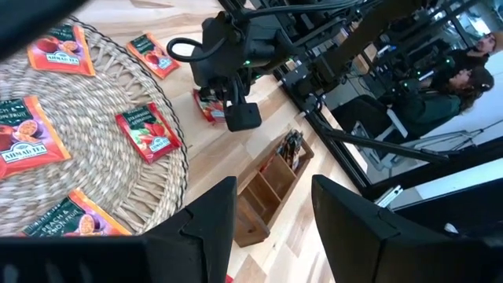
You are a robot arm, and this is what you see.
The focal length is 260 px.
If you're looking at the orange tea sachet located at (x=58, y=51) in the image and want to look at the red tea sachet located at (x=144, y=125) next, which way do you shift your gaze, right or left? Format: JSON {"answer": "right"}
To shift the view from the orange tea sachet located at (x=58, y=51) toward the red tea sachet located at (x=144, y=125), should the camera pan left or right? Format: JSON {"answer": "right"}
